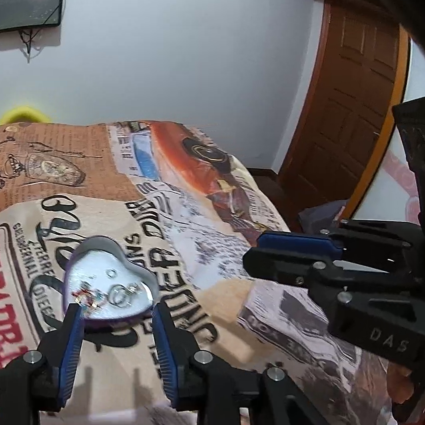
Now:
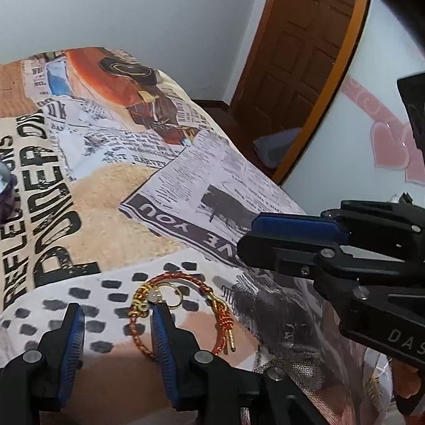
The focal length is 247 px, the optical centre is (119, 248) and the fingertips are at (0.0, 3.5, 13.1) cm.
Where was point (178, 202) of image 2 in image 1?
[268, 311]
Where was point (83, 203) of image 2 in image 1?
[214, 316]
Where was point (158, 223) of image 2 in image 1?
[260, 332]
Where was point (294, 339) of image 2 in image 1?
[333, 409]
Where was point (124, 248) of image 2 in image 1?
[244, 353]
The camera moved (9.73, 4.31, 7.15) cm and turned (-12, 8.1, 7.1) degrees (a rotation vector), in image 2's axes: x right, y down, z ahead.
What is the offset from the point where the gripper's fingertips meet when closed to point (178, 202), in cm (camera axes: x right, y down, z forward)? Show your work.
Match in image 1: (268, 311)
Lens distortion: too large to triangulate
Depth ~ 22.1 cm
Right of the camera ~ 5.5 cm
Down from the camera ~ -4.3 cm
From the fingertips = (right, down, depth) - fingertips = (5.5, -4.3, 22.1) - (0.0, 3.5, 13.1) = (5.5, -7.8, 9.0) cm
Would closing now pinch that exact spot? no
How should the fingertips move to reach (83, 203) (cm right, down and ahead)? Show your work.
Match in image 1: (214, 316)
Lens distortion: too large to triangulate
Depth ~ 18.3 cm
Right of the camera ~ -2.7 cm
Down from the camera ~ -3.5 cm
From the fingertips = (right, down, depth) - fingertips = (-2.7, -3.5, 18.3) - (0.0, 3.5, 13.1) = (-2.7, -7.0, 5.2) cm
Would closing now pinch that exact spot? no
